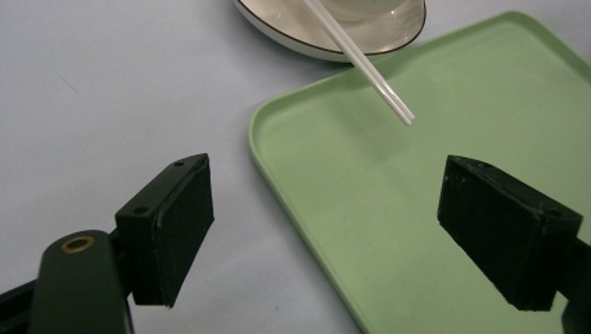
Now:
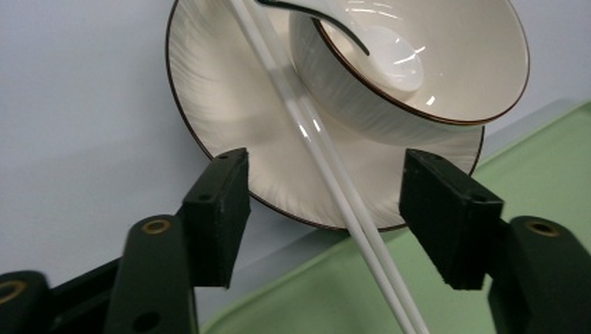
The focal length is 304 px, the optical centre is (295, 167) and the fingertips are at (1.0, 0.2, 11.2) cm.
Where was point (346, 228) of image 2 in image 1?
[342, 50]
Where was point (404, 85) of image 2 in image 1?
out of view
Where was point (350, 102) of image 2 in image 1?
out of view
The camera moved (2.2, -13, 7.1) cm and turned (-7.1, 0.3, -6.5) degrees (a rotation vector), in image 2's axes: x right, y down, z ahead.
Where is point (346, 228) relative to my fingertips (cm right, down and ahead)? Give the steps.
In image 1: (342, 50)
Lens distortion: small
Without the rotation = (342, 50) rotated by (7.1, -0.3, 6.5) degrees = (359, 11)
Parallax in y = 11 - 228 = -217 px
Pixels from centre = 11 - 167 = -156 px
Depth = (focal length * move down - pixels from centre * move ahead) / parallax = (304 * (-13) - (-156) * 7.1) / (-217) = (-3952 - (-1107.6)) / (-217) = -2844.4 / (-217) = 13.1 cm
Right of the camera = (x - centre x) * depth / focal length = (346 - 295) * 13.1 / 304 = 2.2 cm
Down from the camera = (y - centre y) * depth / focal length = (228 - 167) * 13.1 / 304 = 2.6 cm
Offset = (right, down, depth) - fingertips = (2.2, 2.6, 13.1) - (1.0, 0.2, 11.2) = (1.2, 2.4, 1.9) cm
If I closed now, would that point be between the fingertips? no
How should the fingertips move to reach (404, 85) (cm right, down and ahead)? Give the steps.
In image 1: out of view, so can't triangulate
Estimated depth ≈ 16.8 cm
Right of the camera = (x - centre x) * depth / focal length = (404 - 295) * 16.8 / 304 = 6.0 cm
Down from the camera = (y - centre y) * depth / focal length = (85 - 167) * 16.8 / 304 = -4.5 cm
Offset = (right, down, depth) - fingertips = (6.0, -4.5, 16.8) - (1.0, 0.2, 11.2) = (5.0, -4.7, 5.6) cm
If I closed now, would that point be between the fingertips? no
